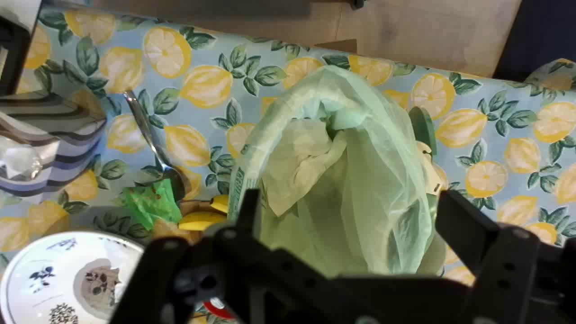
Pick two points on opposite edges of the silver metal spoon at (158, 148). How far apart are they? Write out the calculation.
Real size ≈ 20.2 cm
Endpoints: (127, 90), (184, 195)
Apparent size = √((184 - 127)² + (195 - 90)²) = 119 px
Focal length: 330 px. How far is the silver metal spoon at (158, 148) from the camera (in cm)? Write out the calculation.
Depth = focal length × real size / apparent size = 330 × 20.2 / 119 = 56.0 cm
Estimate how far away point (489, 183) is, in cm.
62.2
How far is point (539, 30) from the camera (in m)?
1.298
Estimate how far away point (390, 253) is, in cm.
39.7
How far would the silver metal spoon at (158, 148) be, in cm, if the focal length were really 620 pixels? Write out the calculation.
Depth = focal length × real size / apparent size = 620 × 20.2 / 119 = 105.2 cm
